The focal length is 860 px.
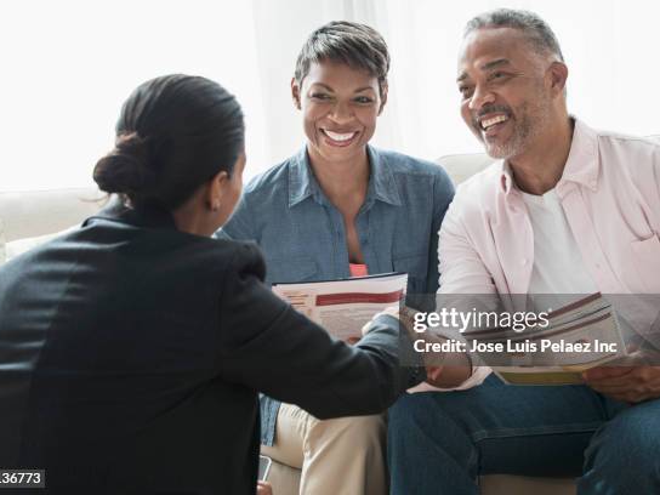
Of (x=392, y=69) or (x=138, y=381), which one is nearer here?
(x=138, y=381)

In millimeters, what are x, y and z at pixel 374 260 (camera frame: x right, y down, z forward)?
(103, 30, 2015)

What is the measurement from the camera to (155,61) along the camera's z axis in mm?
3025

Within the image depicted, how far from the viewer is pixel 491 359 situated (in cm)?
165

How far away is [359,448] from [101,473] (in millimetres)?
715

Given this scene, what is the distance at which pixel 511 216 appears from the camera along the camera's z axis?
6.07ft

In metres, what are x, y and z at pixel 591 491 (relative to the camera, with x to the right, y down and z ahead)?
(0.45, 0.42, 1.48)

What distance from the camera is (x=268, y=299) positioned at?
1.07 metres

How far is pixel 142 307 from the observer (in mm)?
1036

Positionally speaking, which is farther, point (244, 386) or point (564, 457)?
point (564, 457)

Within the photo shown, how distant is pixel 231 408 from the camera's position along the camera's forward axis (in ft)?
3.63

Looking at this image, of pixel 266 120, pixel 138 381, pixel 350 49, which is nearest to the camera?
pixel 138 381

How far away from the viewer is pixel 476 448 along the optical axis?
1597 mm

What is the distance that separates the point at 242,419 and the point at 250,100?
2166 millimetres

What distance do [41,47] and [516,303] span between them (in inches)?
75.5

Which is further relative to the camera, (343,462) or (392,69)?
(392,69)

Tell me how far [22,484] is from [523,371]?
0.80 metres

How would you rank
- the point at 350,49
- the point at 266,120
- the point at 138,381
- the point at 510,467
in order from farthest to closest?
the point at 266,120 > the point at 350,49 > the point at 510,467 > the point at 138,381

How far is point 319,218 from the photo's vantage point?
2.03 m

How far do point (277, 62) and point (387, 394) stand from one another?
2.12 meters

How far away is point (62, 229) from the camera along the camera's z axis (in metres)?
2.34

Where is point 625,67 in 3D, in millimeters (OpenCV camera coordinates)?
(1107, -675, 3239)

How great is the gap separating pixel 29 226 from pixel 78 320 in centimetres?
138
